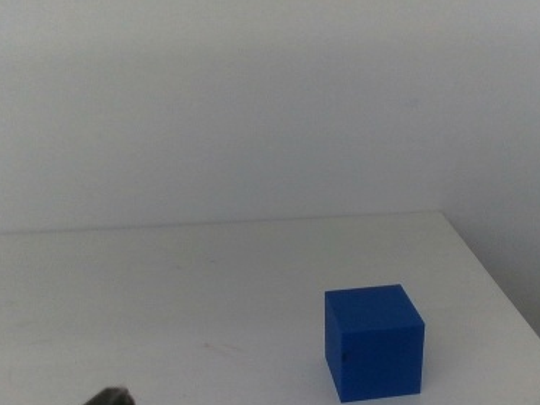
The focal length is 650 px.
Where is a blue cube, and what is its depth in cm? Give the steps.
Position in the image: (371, 342)
Edges: (370, 286), (380, 398)
Size in the image = √((380 − 370)² + (398 − 286)²) = 112 px
Actual size ≈ 7.0 cm
Distance from the camera = focal length × actual size ÷ size in the image = 650 × 7.0 ÷ 112 = 40.6 cm
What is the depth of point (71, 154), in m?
0.617
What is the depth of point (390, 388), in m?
0.400
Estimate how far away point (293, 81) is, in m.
0.608
